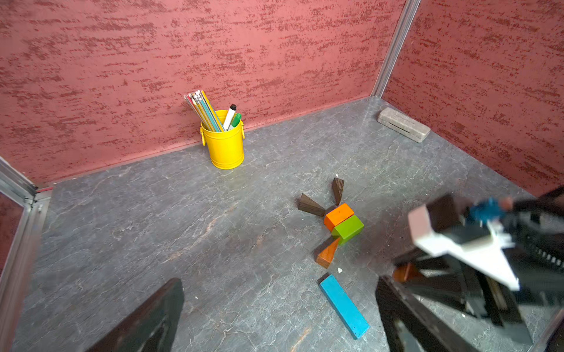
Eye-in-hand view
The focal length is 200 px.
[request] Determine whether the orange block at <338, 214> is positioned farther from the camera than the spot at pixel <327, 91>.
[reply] no
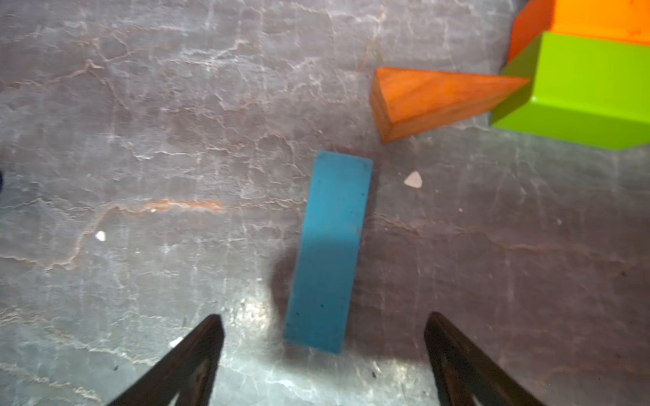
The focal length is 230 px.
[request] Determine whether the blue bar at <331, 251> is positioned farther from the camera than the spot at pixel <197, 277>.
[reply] no
